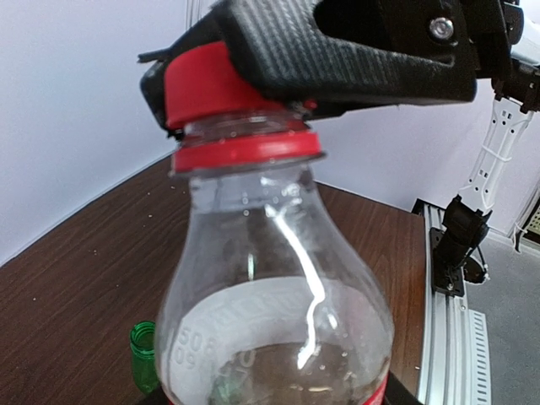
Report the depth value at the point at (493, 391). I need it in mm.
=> Roughly 278 millimetres from the viewpoint.
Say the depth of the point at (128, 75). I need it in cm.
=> Roughly 55.9 centimetres from the viewpoint.
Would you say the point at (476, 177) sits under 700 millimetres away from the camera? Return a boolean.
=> true
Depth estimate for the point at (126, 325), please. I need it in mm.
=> The camera is 336 millimetres from the point at (126, 325).
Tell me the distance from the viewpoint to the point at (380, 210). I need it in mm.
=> 647 millimetres.
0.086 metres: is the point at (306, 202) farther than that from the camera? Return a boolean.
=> false
